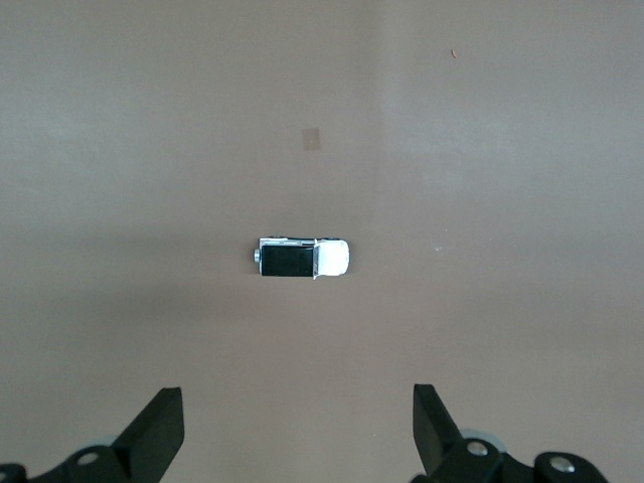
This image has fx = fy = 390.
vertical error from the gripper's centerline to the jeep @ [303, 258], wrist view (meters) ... up 0.014
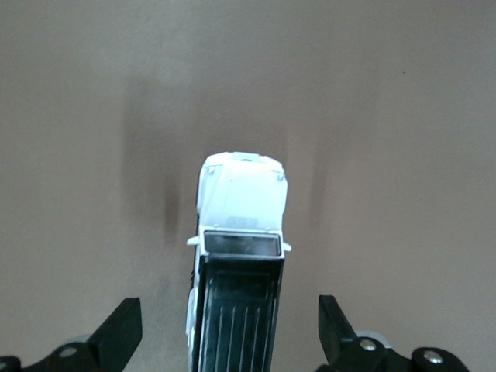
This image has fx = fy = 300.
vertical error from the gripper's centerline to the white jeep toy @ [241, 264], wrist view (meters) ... up 0.027
